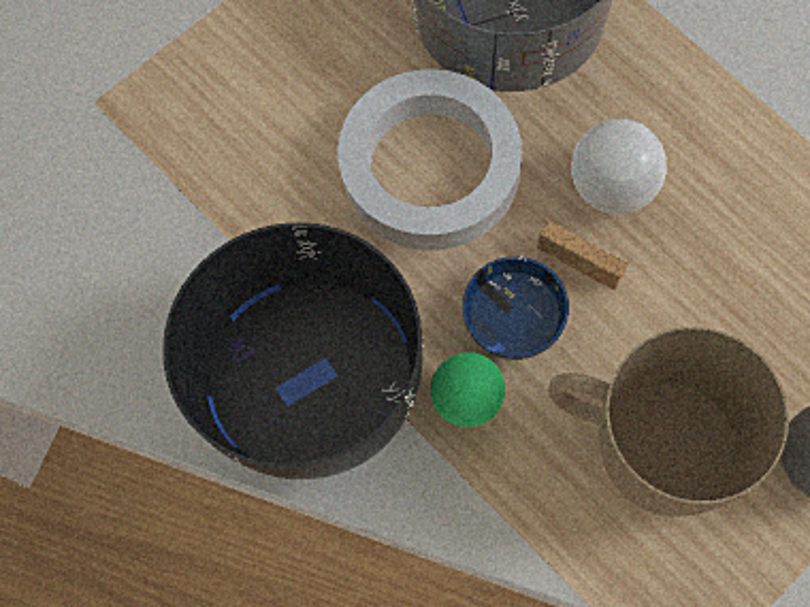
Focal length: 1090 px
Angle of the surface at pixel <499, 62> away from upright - 3°
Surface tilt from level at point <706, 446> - 0°
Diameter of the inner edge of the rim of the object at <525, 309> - 5.9 centimeters
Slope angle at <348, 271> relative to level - 81°
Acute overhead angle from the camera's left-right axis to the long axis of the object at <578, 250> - 32°
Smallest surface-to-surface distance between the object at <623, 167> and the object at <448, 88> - 3.1 centimeters
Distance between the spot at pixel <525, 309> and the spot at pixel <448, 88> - 14.7 centimeters
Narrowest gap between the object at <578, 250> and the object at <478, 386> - 8.3 centimeters
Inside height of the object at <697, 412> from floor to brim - 8.1 centimeters
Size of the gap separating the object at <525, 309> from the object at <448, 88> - 2.3 centimeters
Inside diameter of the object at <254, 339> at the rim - 13.2 centimeters
